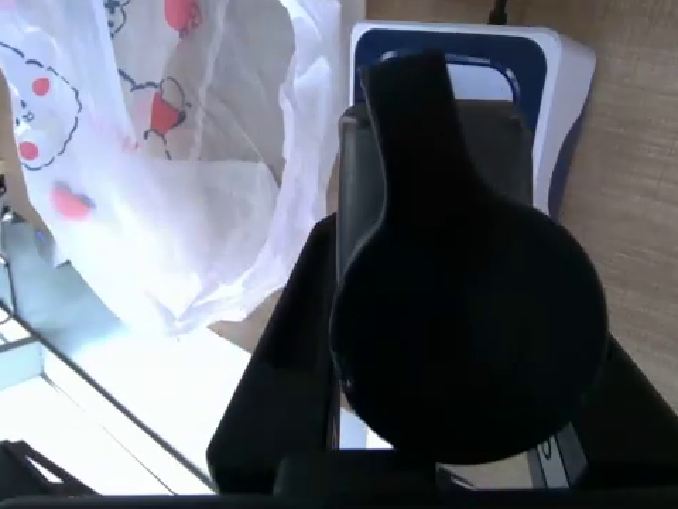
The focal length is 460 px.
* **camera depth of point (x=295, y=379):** 0.082 metres
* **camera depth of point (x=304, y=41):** 0.242 metres
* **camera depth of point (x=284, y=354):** 0.087 metres
